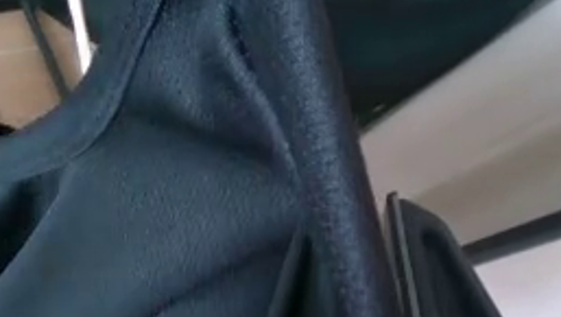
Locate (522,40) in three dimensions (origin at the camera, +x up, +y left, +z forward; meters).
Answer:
(0.109, -0.228, 0.666)

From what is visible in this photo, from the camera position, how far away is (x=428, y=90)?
794 mm

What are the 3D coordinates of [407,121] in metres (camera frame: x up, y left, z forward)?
(0.043, -0.153, 0.854)

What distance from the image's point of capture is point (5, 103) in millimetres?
1317

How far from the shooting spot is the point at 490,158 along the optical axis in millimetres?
764

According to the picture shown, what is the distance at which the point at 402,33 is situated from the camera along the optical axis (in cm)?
68.0

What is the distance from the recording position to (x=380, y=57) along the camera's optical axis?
0.705 meters

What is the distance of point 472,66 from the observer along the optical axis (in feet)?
2.407

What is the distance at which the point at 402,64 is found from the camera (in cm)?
71.5

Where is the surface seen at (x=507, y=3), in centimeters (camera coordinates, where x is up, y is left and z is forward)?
(13.6, -20.1, 63.3)

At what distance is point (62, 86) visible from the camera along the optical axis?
1367mm

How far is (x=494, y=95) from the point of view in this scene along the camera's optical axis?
0.719m
